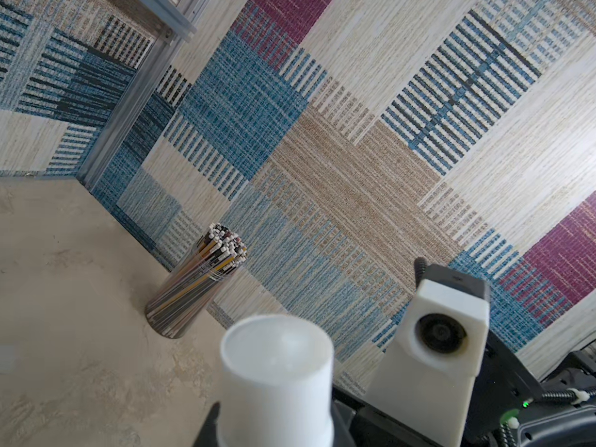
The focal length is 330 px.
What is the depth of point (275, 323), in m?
0.075
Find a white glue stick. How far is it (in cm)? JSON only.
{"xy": [275, 431], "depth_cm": 6.3}
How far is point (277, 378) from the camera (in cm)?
6.2
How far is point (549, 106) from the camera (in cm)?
55.9
